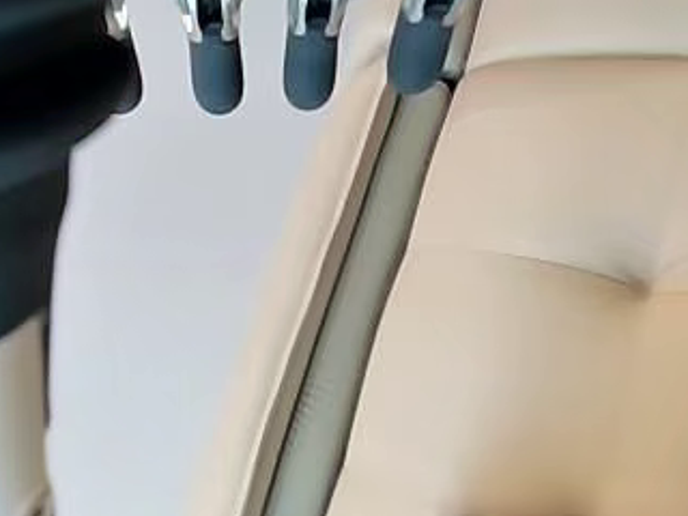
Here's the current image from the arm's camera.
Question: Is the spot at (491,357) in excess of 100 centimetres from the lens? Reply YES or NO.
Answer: NO

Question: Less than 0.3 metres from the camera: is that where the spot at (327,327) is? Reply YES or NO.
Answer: NO

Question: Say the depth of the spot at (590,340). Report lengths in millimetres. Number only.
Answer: 547

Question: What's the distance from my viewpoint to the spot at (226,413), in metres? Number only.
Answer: 0.600

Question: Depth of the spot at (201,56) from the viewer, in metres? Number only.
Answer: 0.174

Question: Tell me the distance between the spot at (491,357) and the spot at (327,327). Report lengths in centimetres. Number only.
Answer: 14.7

